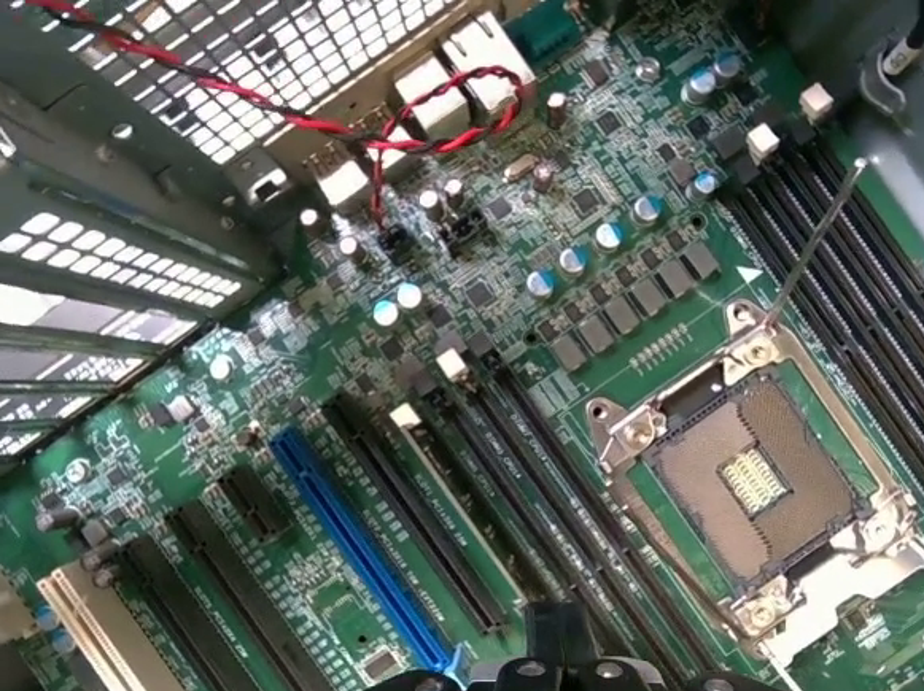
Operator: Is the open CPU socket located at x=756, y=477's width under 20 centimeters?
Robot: yep
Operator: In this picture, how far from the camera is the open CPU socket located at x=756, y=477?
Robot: about 203 millimeters
